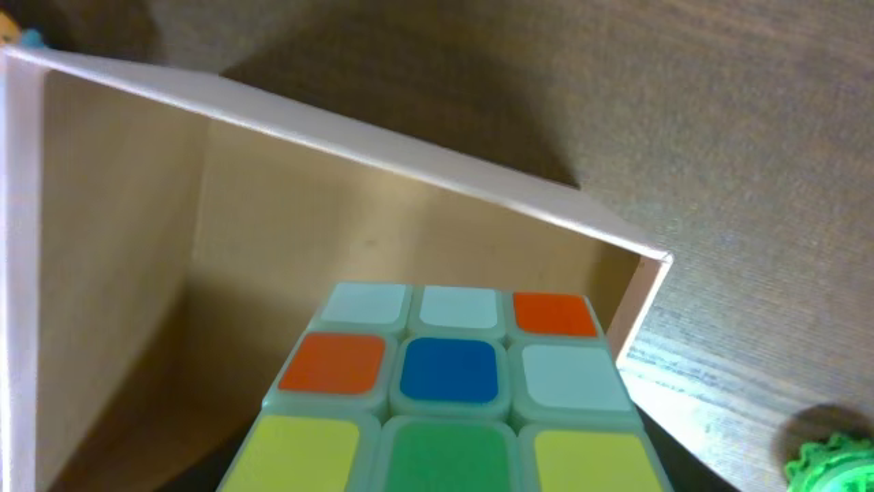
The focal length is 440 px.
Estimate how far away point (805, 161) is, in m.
0.204
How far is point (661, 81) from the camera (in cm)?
19.9
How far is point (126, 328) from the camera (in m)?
0.204
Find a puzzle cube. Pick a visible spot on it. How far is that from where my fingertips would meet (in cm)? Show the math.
Where the fingertips would meet: at (432, 407), depth ~ 9.5 cm
Puzzle cube: at (335, 375), depth ~ 7.1 cm
Ahead = object depth - fingertip depth = 7.1 - 9.5 = -2.4 cm
Right of the fingertips ~ -1.5 cm
Down from the fingertips ~ -1.4 cm
Straight-line distance = sqrt(ahead**2 + right**2 + down**2) = sqrt((-2.4)**2 + (-1.5)**2 + (-1.4)**2) = 3.2 cm
